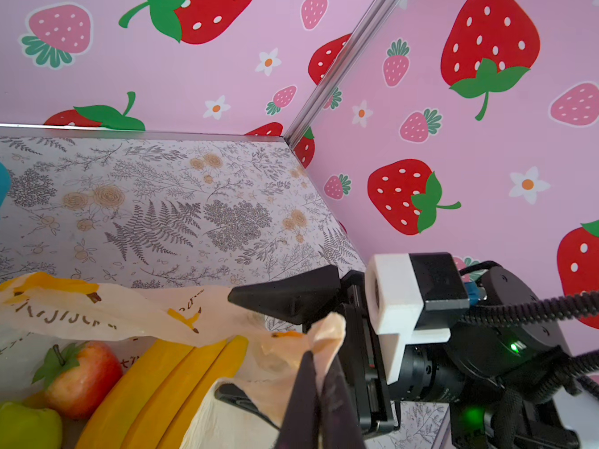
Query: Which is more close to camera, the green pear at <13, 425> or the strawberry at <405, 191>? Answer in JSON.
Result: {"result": "green pear"}
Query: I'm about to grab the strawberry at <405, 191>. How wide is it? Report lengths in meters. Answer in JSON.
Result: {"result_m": 0.158}
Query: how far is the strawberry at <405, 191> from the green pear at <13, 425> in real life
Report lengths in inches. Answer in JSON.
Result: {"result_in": 26.8}
